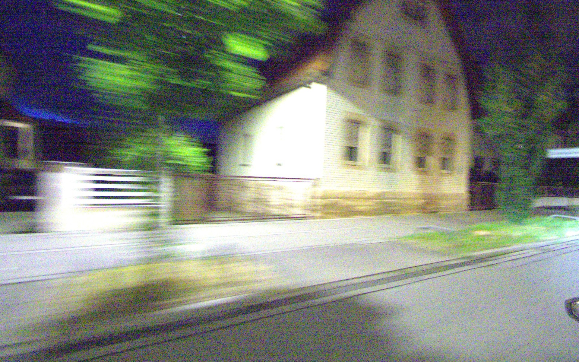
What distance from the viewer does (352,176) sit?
1104 cm

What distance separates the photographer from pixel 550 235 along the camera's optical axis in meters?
8.39

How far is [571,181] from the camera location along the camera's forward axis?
2257 cm

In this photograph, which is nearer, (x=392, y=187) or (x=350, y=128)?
(x=350, y=128)

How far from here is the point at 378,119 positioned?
38.2 feet

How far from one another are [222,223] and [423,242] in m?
5.14

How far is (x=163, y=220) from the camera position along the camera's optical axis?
3.73 metres

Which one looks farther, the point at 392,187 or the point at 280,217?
the point at 392,187

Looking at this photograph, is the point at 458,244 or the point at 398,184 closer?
the point at 458,244

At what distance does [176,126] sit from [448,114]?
13519mm

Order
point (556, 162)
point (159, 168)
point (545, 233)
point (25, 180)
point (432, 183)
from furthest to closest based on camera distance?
1. point (556, 162)
2. point (432, 183)
3. point (25, 180)
4. point (545, 233)
5. point (159, 168)

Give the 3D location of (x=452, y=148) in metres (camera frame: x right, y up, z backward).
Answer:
(7.71, 1.60, -14.27)

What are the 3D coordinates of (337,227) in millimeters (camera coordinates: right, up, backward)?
(1312, -1204, -8497)

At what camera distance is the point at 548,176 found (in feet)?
71.0

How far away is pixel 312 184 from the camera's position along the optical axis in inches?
398

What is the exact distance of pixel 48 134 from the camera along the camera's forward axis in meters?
37.7

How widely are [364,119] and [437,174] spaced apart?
5046mm

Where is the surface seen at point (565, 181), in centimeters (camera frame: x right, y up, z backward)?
(1938, 9, -2104)

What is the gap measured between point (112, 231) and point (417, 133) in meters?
12.1

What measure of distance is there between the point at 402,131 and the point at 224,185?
1059cm

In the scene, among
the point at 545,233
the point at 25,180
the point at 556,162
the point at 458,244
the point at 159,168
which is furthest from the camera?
the point at 556,162

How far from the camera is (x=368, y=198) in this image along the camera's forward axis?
37.3ft

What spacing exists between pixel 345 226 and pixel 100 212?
20.6 ft
